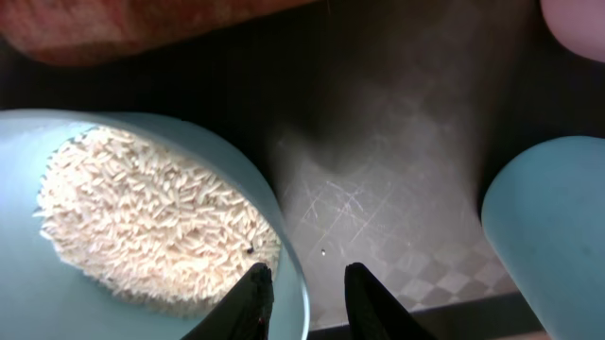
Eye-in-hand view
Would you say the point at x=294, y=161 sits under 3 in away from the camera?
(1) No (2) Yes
(1)
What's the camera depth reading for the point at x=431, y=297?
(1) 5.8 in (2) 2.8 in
(1)
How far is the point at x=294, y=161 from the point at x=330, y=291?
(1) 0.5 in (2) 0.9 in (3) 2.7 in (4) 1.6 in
(3)
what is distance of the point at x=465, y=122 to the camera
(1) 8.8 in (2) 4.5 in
(2)
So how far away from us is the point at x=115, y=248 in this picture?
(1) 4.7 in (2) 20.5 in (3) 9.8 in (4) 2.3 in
(1)
